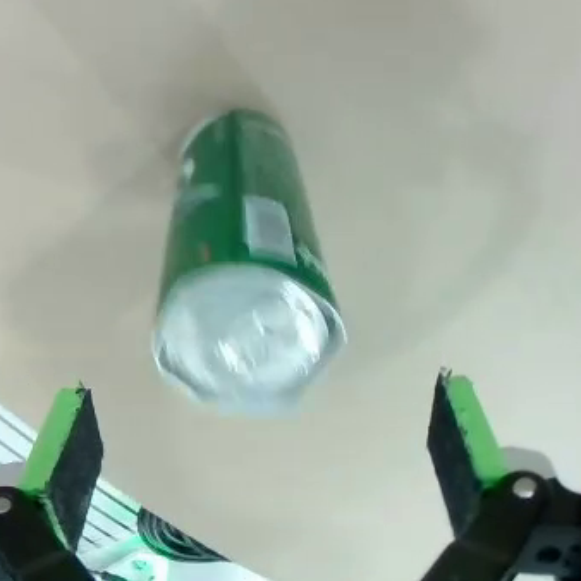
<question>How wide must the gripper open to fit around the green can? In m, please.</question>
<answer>0.046</answer>
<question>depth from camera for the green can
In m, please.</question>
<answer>0.161</answer>
